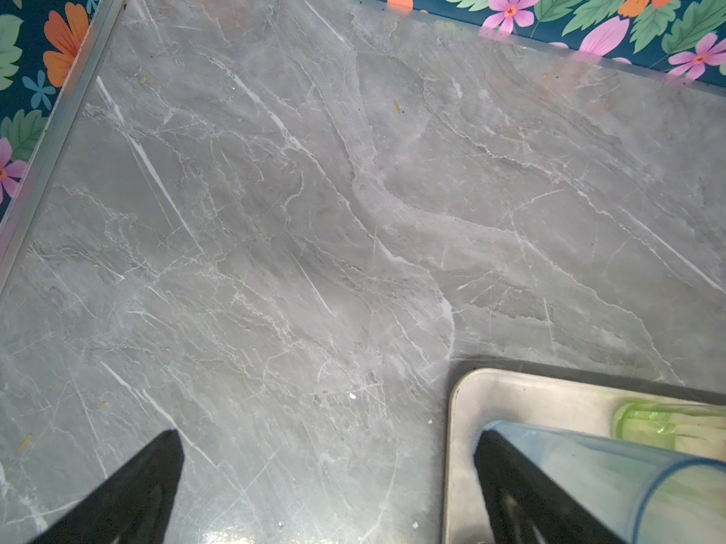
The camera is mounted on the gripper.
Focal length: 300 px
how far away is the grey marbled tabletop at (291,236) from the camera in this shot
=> Around 28.2 cm
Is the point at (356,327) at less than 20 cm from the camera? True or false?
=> False
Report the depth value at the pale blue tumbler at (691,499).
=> Around 14.4 cm
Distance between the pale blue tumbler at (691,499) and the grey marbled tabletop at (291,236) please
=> Around 27.7 cm
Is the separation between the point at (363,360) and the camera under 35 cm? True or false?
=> True
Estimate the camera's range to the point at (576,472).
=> Around 17.2 cm
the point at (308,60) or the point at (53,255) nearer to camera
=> The point at (53,255)
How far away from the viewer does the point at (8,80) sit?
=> Around 26.6 cm
